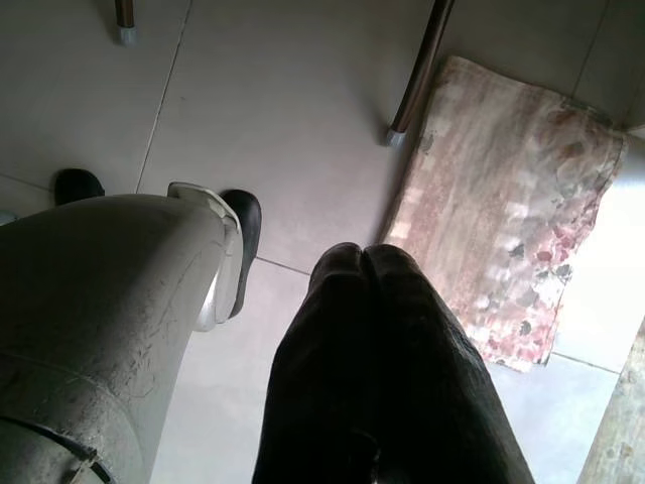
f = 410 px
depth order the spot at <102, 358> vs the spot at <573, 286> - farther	the spot at <573, 286>
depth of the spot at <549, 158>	0.635 meters
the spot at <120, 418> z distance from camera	0.096 meters
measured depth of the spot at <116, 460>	0.092 meters
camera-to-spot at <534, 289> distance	0.663 meters
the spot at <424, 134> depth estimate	0.606 meters
